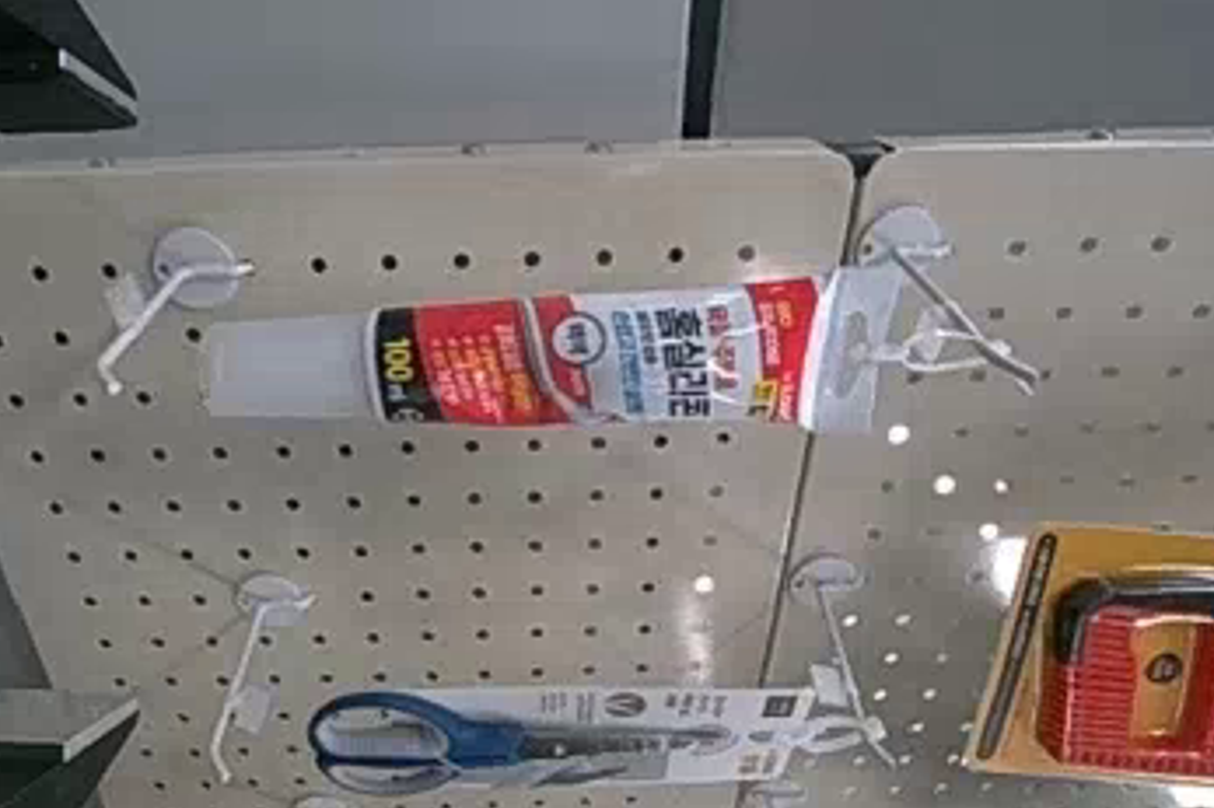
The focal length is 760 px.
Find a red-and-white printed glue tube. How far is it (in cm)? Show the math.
Pixel: (669, 355)
Opposite edges: (207, 397), (842, 348)
Size in pixels = sqrt((842 - 207)^2 + (397 - 348)^2) = 637 px
True size ≈ 19.4 cm
Distance = focal length * true size / size in pixels = 760 * 19.4 / 637 = 23.1 cm
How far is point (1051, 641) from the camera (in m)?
0.313
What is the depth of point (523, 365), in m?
0.222
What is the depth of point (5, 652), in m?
0.453
